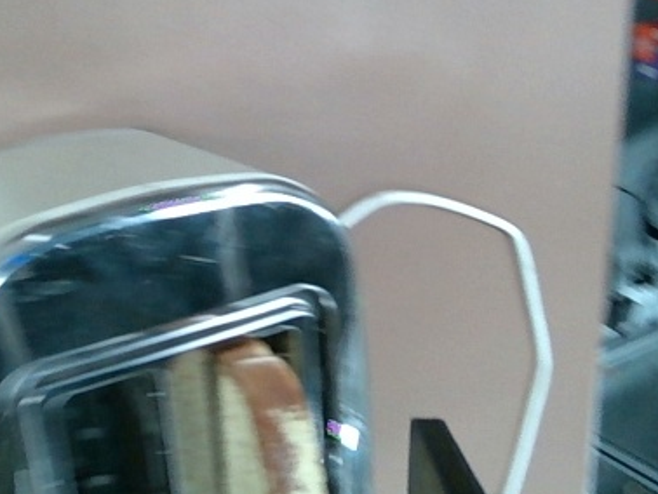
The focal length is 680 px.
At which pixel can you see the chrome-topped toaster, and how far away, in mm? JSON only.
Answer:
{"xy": [75, 223], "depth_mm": 200}

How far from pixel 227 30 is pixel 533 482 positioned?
0.523 metres

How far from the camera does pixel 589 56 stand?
576 millimetres

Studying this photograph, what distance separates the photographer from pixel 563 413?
2.230 feet

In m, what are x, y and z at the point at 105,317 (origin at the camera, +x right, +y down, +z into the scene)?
(-0.071, 0.022, 0.209)

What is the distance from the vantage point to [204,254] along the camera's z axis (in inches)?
8.77

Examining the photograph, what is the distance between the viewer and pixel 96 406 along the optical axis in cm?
22.3

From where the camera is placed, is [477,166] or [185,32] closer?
[185,32]

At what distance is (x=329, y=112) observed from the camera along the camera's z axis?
44.8 cm

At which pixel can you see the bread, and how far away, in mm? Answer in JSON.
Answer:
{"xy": [261, 486], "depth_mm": 224}

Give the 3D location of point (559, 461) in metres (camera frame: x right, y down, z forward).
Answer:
(0.222, 0.207, 0.698)

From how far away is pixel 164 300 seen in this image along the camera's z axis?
0.218 metres

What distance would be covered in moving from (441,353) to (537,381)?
130 millimetres

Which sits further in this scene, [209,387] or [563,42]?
[563,42]

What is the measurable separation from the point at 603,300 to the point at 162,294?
551 mm

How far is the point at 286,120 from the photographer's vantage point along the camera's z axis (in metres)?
0.431

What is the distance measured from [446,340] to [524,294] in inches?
3.57

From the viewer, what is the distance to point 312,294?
0.829 ft
